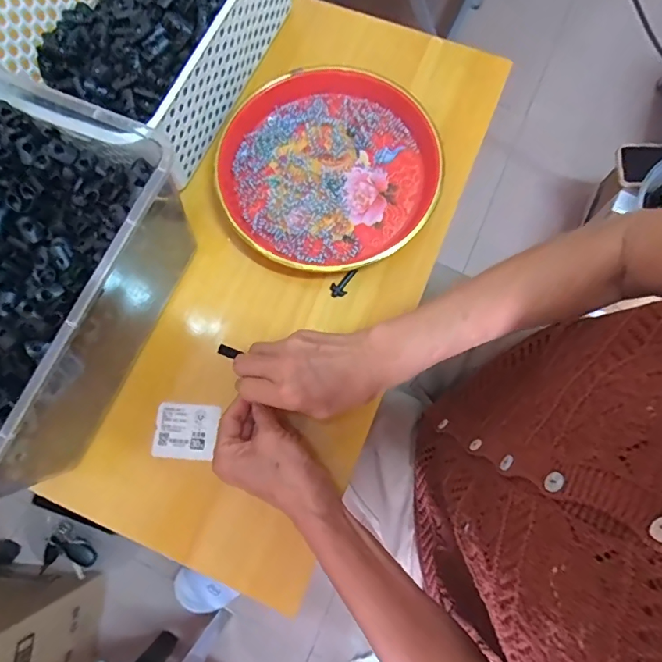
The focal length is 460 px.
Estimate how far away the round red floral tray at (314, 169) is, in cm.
46.1
